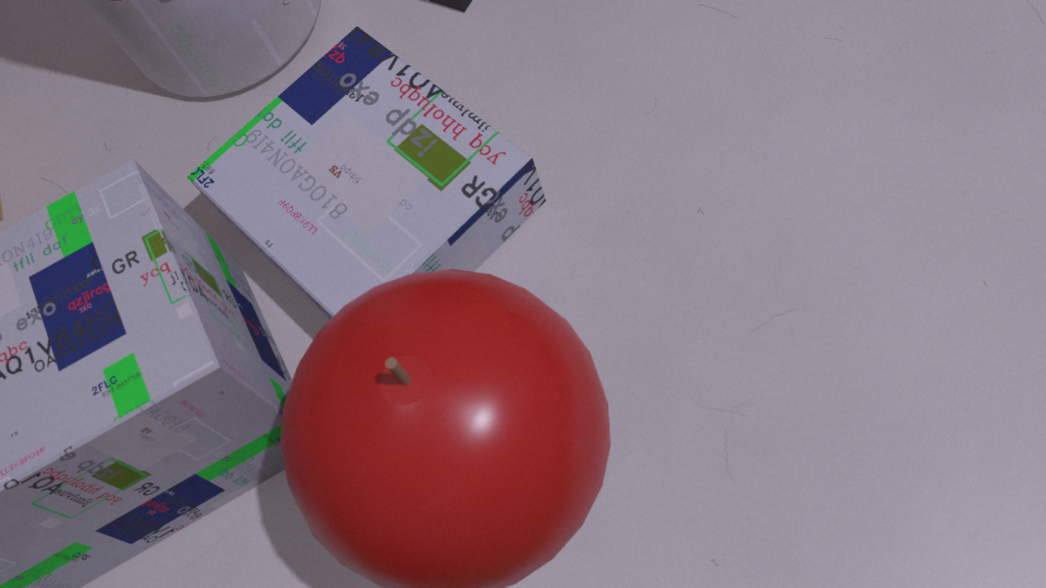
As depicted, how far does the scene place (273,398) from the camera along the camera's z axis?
26.4cm

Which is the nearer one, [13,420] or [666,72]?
[13,420]

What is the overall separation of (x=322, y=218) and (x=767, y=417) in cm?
14.0

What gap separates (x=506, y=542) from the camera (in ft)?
0.70

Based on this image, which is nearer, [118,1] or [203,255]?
[203,255]

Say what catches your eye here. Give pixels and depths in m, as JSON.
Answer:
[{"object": "box", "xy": [368, 177], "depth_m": 0.295}]

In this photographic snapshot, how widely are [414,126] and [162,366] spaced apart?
0.11 m

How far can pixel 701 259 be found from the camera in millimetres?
294

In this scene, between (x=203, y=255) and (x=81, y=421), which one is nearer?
(x=81, y=421)

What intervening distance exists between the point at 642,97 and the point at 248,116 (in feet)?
0.45

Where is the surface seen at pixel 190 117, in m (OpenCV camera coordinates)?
(-0.119, -0.063, 0.353)

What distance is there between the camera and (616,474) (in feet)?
0.89

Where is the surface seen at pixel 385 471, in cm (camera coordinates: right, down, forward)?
(-2.9, 3.7, 20.9)

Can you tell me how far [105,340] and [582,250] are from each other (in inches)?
5.40

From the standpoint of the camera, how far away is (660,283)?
0.962 ft

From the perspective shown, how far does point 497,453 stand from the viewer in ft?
0.69

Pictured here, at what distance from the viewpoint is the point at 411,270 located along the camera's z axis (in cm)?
27.9

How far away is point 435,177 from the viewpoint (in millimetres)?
291
